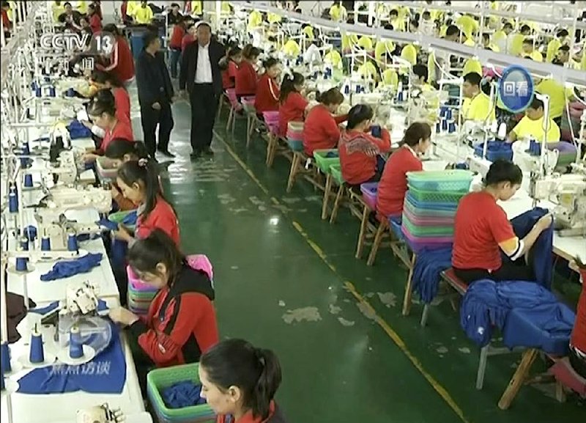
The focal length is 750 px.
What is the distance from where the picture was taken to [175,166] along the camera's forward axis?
28.1 ft

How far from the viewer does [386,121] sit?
7133mm

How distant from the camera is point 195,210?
23.4ft

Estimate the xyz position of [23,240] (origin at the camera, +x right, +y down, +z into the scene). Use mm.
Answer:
(-1321, 143, 3689)

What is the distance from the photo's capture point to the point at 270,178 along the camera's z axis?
8125 mm

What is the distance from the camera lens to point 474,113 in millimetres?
6578

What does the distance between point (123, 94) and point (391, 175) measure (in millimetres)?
2829

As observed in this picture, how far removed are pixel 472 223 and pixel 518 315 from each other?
676mm

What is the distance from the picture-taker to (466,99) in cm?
698

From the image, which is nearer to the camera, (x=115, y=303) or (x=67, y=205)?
(x=115, y=303)

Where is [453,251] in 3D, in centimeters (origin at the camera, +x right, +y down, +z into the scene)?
(96, 24, 454)

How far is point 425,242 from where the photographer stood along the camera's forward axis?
190 inches

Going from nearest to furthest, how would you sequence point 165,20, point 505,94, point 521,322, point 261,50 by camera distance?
point 521,322
point 505,94
point 261,50
point 165,20

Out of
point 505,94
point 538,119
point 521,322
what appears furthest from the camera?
point 538,119

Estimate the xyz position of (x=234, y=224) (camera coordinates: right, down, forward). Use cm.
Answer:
(-53, 12, 677)

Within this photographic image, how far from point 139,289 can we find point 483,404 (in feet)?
6.29

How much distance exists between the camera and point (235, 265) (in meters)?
5.87

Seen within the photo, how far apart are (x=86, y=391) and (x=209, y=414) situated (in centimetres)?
45

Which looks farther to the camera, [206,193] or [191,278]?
[206,193]

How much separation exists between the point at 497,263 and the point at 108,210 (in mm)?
2303

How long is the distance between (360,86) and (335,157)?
56.6 inches

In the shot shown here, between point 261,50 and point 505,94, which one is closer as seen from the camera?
point 505,94

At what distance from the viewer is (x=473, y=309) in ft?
13.0
